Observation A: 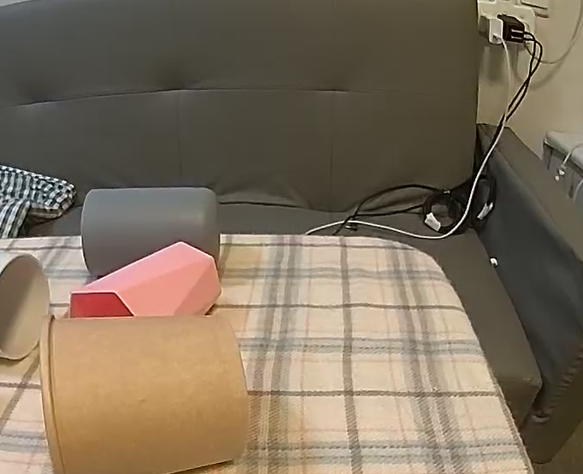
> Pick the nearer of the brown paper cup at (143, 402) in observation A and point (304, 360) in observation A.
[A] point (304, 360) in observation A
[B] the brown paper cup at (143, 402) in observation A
B
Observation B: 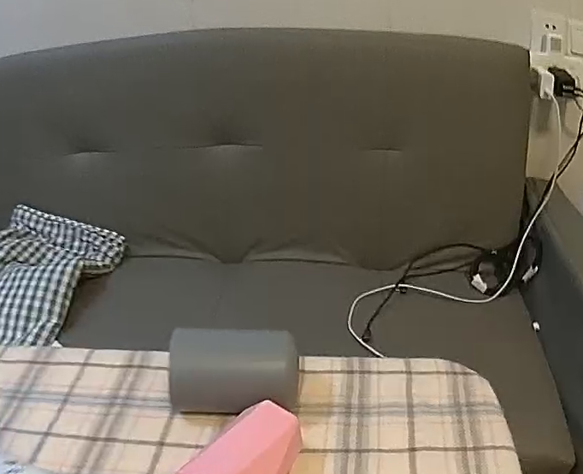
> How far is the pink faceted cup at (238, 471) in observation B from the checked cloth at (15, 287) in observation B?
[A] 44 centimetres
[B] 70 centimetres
B
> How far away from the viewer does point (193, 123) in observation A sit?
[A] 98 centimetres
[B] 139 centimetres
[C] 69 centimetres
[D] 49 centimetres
A
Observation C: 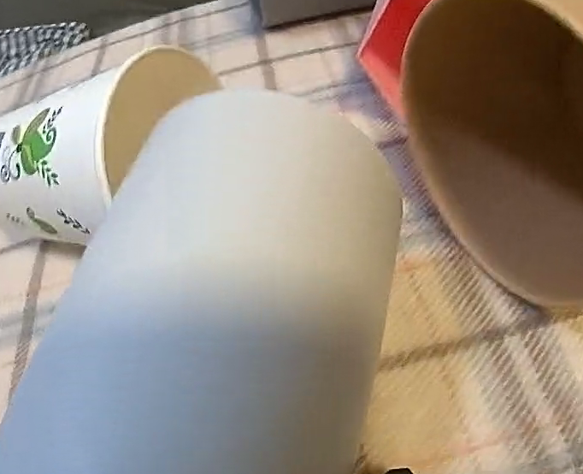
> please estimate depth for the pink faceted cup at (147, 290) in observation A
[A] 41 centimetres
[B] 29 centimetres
B
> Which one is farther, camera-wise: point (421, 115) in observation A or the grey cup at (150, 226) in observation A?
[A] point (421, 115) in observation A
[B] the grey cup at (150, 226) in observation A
A
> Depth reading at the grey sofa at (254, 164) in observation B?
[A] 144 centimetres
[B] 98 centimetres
B
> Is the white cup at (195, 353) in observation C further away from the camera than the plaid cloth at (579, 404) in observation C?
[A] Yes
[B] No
B
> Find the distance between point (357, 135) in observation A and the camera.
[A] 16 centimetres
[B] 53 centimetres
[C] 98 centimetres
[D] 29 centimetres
C
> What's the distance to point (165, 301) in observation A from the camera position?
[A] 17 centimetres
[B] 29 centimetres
B
